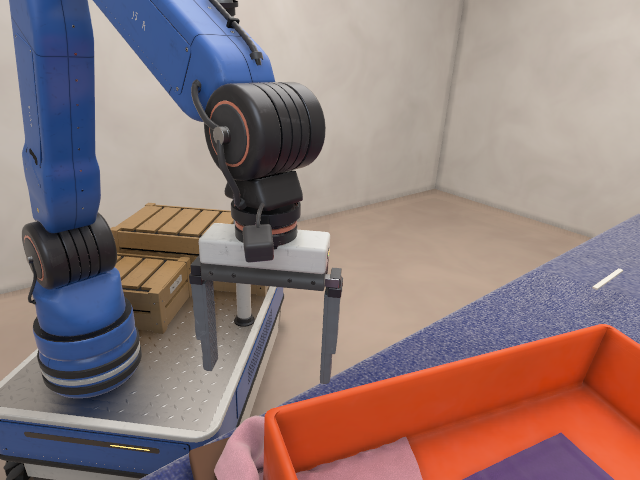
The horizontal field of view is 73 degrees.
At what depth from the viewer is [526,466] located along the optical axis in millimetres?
636

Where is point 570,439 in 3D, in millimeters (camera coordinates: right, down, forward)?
(398, 317, 689)

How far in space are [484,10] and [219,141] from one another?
3166 mm

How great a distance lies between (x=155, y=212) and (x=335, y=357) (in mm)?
817

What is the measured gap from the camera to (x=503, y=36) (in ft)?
9.37

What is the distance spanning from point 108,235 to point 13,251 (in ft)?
4.06

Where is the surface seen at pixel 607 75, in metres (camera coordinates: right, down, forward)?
(1.627, -0.931, 2.454)

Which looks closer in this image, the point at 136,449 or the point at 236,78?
the point at 236,78

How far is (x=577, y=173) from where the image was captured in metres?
2.69

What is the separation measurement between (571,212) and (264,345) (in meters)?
2.33

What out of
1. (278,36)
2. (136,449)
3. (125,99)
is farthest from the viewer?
(278,36)

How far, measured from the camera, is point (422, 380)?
61.5cm

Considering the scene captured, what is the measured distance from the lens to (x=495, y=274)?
2194 mm

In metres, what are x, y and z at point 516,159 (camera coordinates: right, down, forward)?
(1.346, -0.551, 2.970)

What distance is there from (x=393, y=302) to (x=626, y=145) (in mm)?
1720

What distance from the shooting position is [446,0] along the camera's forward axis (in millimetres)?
2905

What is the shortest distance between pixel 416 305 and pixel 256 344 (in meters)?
0.90

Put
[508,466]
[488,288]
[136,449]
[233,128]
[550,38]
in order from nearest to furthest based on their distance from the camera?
1. [233,128]
2. [508,466]
3. [136,449]
4. [488,288]
5. [550,38]

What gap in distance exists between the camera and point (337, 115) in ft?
8.70

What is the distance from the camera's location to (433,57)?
3015mm

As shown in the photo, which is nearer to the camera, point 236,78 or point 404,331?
point 236,78

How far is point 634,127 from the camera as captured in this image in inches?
94.85

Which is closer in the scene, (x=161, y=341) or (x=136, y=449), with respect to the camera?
(x=136, y=449)
